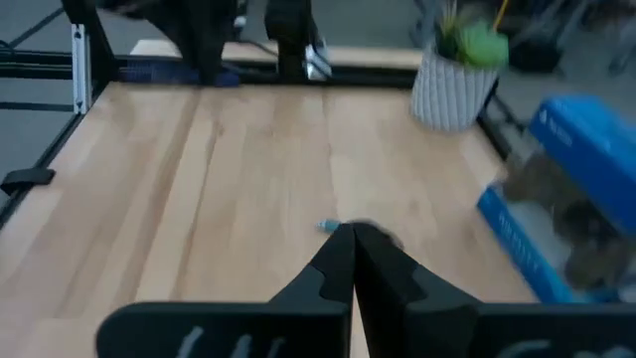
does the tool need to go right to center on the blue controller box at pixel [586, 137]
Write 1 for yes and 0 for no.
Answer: 1
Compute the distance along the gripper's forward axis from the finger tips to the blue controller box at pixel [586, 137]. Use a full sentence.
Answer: Measured along the approach axis, the fingertips are short of the blue controller box at pixel [586, 137] by 20.5cm.
